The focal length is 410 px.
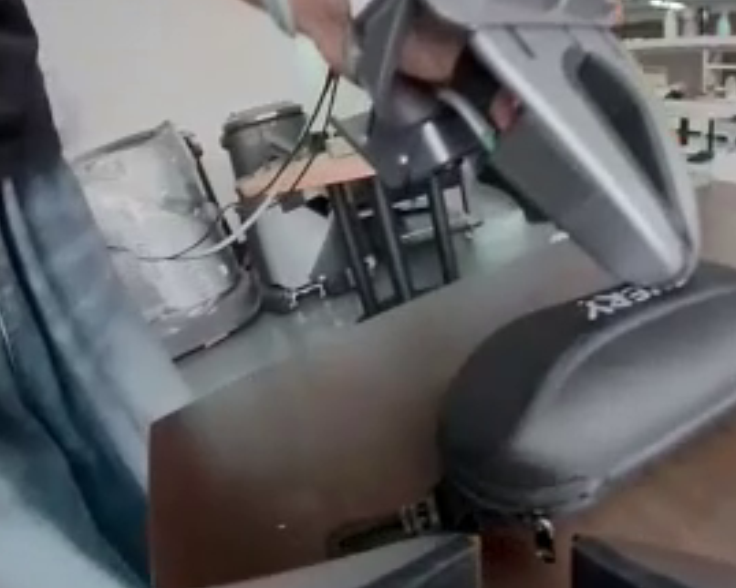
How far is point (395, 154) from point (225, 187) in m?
3.778

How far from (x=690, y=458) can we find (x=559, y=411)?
79mm

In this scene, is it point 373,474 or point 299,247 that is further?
point 299,247

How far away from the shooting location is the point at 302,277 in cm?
228.7

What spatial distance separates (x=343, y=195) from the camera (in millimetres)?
1898

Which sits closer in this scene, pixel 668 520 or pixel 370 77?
pixel 668 520

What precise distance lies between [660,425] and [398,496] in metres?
0.107

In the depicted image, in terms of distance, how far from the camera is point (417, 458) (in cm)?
17.3

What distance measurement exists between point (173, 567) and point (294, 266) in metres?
2.131

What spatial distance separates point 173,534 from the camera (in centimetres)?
18.0

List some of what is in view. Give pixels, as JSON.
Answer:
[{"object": "dark grey glasses case", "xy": [608, 378]}]

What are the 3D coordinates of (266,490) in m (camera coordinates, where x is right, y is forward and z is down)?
(-0.051, 0.186, 0.088)

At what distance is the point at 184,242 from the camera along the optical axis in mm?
2054

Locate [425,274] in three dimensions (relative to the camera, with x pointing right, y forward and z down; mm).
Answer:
(317, 2348, -112)

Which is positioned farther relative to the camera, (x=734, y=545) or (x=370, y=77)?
(x=370, y=77)

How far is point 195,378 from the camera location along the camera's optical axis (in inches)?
78.97

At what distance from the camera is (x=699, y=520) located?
96 mm

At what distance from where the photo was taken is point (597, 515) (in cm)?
11.6
